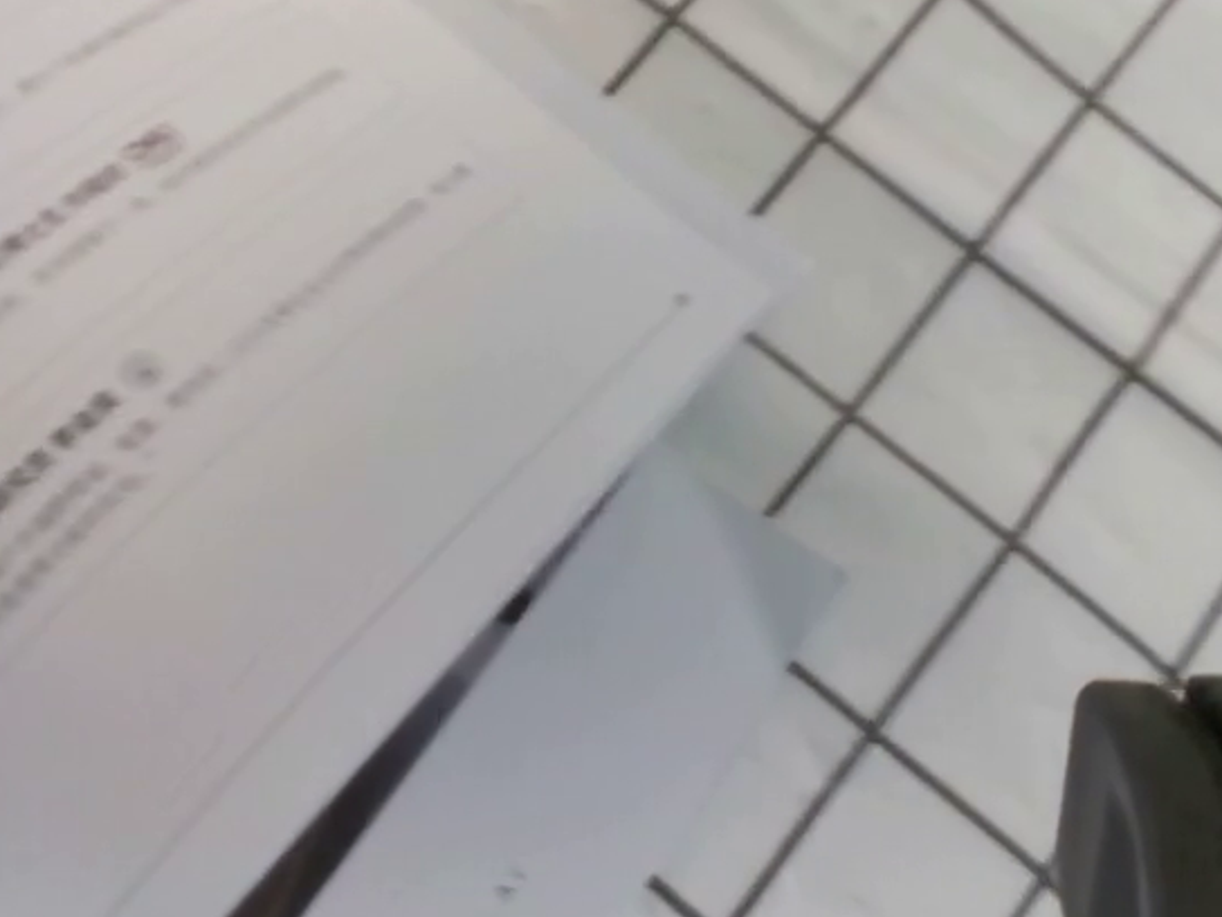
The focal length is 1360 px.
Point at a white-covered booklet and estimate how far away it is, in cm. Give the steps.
Position in the image: (612, 758)
Opposite edges: (465, 698), (670, 848)
Span in pixels = √((670 − 465)² + (848 − 698)²) = 254 px
True span ≈ 4.9 cm
Depth = focal length × true span / span in pixels = 1360 × 4.9 / 254 = 26.2 cm
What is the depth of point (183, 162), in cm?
27.1
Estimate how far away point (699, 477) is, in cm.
28.8
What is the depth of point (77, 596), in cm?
24.4
